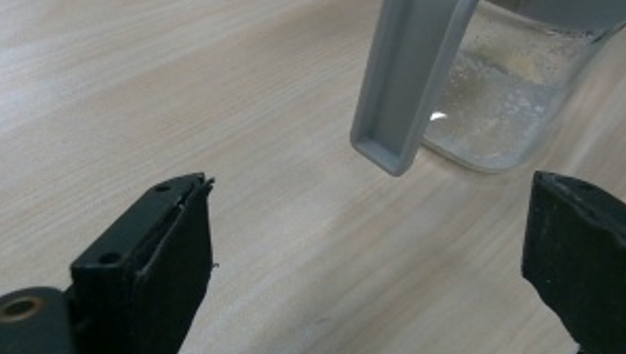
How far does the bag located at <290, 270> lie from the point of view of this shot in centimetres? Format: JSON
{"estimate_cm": null}
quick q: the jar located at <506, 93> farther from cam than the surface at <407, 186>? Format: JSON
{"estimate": false}
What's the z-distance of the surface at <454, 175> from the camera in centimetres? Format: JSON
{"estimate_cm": 17.6}
